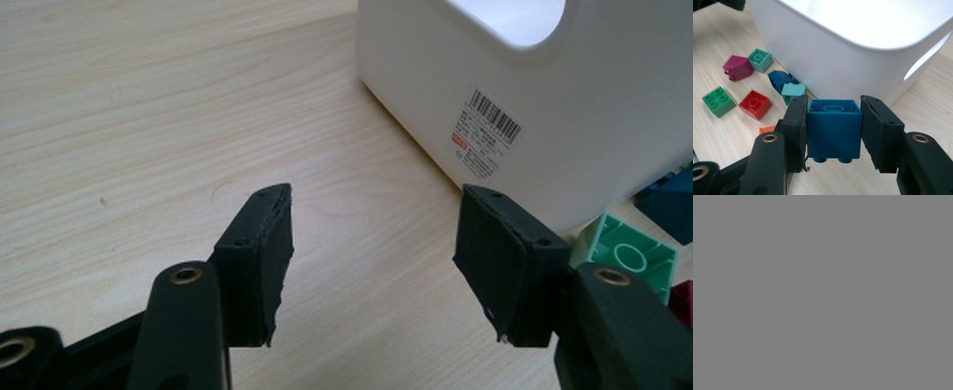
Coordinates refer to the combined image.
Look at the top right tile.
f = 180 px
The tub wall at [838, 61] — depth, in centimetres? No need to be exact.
15 cm
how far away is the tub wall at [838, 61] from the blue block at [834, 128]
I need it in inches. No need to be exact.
3 in
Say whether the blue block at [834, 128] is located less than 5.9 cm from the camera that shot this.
No
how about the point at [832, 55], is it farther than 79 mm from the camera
Yes
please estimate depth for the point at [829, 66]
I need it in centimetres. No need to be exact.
17 cm
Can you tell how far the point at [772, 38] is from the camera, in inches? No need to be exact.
10 in
